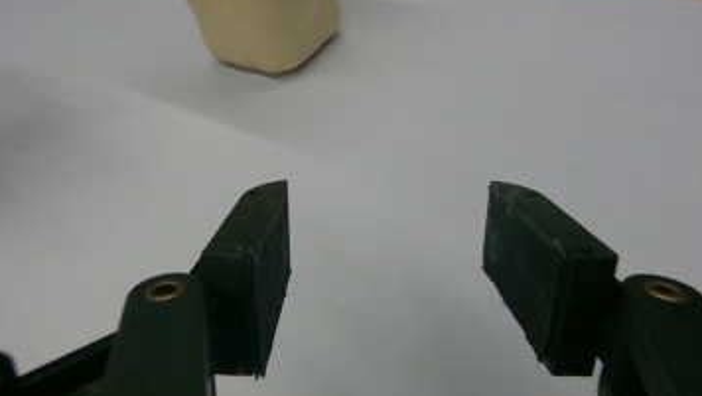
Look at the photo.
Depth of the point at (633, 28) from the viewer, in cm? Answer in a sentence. In camera coordinates, the point at (633, 28) has a depth of 28.4 cm.
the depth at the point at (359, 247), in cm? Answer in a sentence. Measured from the camera, the point at (359, 247) is 19.9 cm away.
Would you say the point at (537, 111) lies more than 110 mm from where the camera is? yes
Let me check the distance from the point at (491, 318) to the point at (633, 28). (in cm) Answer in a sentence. A straight line from the point at (491, 318) to the point at (633, 28) would be 24.1 cm long.
